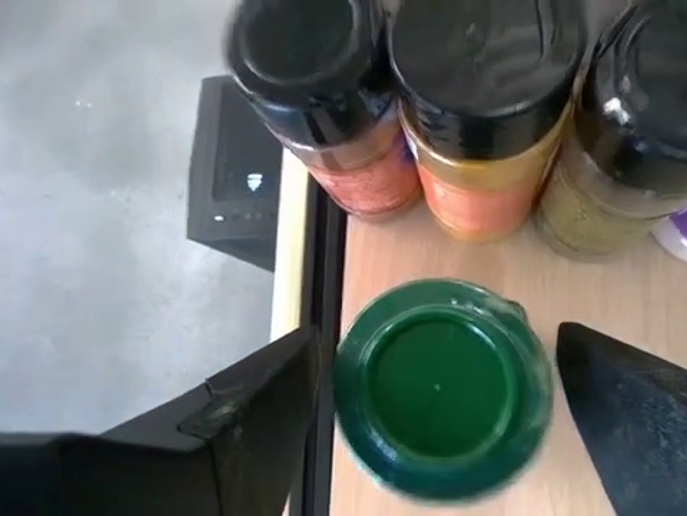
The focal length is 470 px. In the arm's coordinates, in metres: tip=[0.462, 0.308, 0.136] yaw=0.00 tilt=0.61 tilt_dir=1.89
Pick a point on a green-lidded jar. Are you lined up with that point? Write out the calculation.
Green-lidded jar: at (440, 376)
Spot straight below the gripper: (439, 343)
Error right in the image ≈ 0.003 m
Error up in the image ≈ -0.007 m
Image right, in the arm's axes = (cos(yaw), sin(yaw)) = (cos(0.00), sin(0.00)) = (1.000, 0.000)
Image up, in the arm's axes = (-sin(yaw), cos(yaw)) = (0.000, 1.000)
Move = error right × image right + error up × image up = 0.003 × (1.000, 0.000) + (-0.007) × (0.000, 1.000) = (0.003, -0.007) m
Target = tip + move = (0.462, 0.308) + (0.003, -0.007) = (0.465, 0.301) m
Distance to move = √(0.003² + (-0.007)²) = 0.008 m
Lined up (within 0.02 m)? 0.008 < 0.02, so yes
